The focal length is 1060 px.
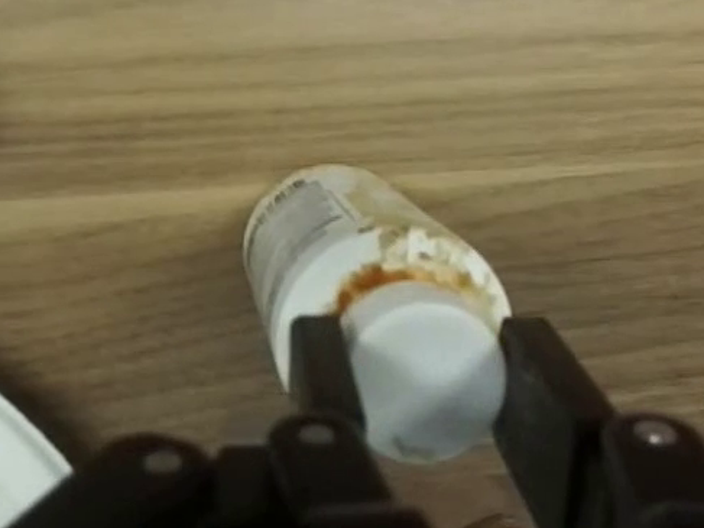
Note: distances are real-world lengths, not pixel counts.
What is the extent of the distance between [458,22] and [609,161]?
51 millimetres

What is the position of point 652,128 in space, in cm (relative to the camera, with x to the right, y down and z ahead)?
(7.2, -3.3, 26.6)

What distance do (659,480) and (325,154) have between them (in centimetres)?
14.6

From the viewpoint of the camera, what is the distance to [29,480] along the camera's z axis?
0.787ft

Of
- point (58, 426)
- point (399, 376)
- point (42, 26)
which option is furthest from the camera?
point (58, 426)

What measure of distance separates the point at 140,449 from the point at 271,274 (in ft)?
0.29

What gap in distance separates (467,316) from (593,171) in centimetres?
11.0

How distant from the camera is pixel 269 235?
224 millimetres

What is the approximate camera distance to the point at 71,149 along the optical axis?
24.3 cm

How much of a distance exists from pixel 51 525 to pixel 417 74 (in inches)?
6.68

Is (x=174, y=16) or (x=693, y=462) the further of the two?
(x=174, y=16)

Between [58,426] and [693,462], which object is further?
[58,426]

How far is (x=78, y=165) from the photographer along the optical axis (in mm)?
244

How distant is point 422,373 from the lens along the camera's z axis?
0.550 ft

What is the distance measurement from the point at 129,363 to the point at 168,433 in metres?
0.02

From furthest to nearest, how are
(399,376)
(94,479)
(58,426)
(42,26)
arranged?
1. (58,426)
2. (42,26)
3. (399,376)
4. (94,479)

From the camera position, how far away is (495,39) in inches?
9.99

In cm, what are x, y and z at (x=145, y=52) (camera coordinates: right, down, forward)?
(-4.8, -4.9, 24.0)

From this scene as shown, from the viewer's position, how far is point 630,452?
0.421 ft

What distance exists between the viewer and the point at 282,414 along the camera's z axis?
26.8 centimetres

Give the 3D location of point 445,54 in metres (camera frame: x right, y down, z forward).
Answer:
(0.022, -0.049, 0.253)

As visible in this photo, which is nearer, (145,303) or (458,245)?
(458,245)

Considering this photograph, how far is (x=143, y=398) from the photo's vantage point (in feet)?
0.86
